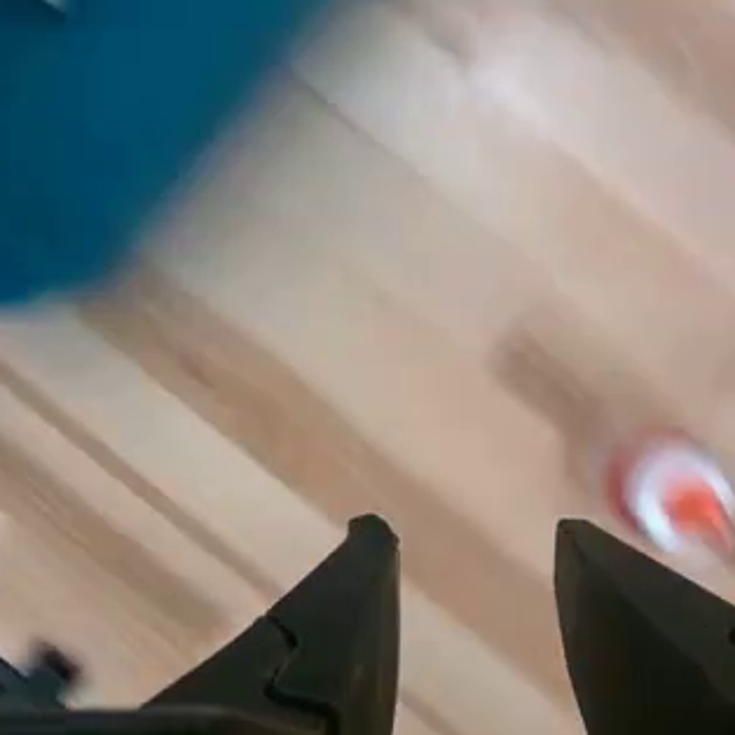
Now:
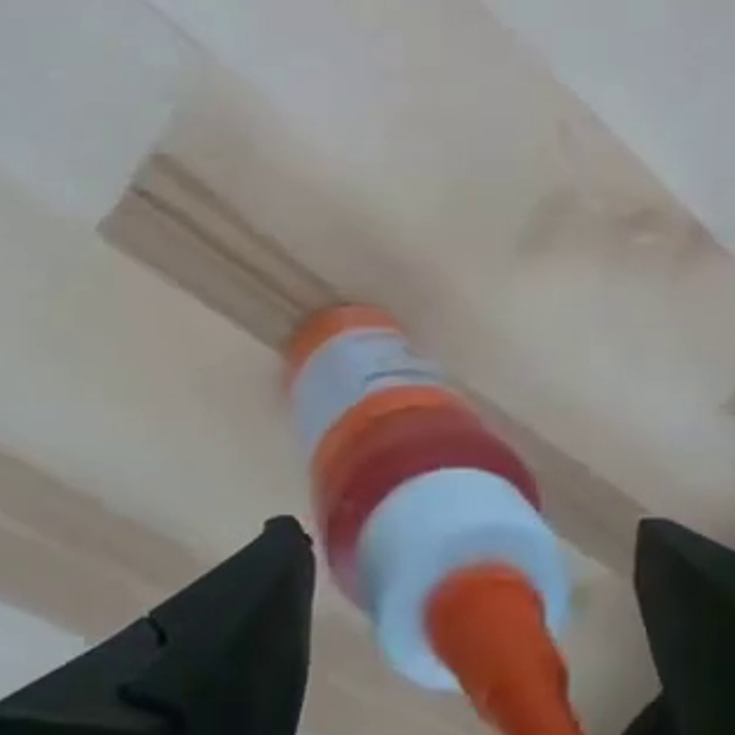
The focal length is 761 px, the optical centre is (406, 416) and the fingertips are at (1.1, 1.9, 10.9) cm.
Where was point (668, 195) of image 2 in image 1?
out of view
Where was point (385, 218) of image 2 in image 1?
[644, 370]
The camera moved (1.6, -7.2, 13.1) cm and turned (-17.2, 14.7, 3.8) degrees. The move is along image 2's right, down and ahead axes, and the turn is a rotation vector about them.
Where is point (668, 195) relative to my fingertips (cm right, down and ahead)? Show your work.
Same point in image 1: out of view, so can't triangulate
Depth ≈ 18.5 cm
Right of the camera = (x − centre x) × depth ÷ focal length = (668 − 406) × 18.5 ÷ 761 = 6.4 cm
Down from the camera = (y − centre y) × depth ÷ focal length = (195 − 416) × 18.5 ÷ 761 = -5.4 cm
Offset = (right, down, depth) − fingertips = (6.4, -5.4, 18.5) − (1.1, 1.9, 10.9) = (5.3, -7.3, 7.6) cm
Would closing now pinch that exact spot? no
